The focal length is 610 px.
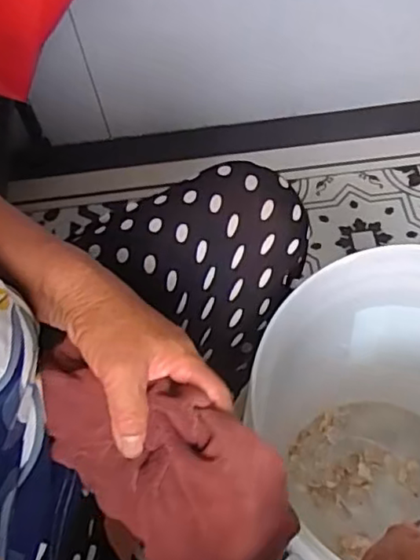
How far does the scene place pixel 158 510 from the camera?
0.392m

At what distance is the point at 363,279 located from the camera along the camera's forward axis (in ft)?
1.977

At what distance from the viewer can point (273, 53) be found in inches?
42.76

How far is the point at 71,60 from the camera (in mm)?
1053

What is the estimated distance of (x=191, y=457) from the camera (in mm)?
383

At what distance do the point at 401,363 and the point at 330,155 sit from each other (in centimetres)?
49.4

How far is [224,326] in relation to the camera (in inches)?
22.25

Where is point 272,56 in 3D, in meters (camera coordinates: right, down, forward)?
(0.118, -0.417, 1.090)

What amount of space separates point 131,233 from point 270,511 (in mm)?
263

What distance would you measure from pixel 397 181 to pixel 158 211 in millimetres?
660

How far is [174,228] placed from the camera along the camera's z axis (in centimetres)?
54.2

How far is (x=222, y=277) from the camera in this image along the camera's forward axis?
54.7 centimetres

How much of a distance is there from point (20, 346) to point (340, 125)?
3.087 feet

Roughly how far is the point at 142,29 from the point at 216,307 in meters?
0.662

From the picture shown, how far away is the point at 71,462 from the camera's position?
16.58 inches

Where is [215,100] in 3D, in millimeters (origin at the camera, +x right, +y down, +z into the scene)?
(12, -351, 1158)

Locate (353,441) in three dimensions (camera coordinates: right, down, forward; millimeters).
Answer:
(198, 217, 843)

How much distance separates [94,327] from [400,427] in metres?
0.580
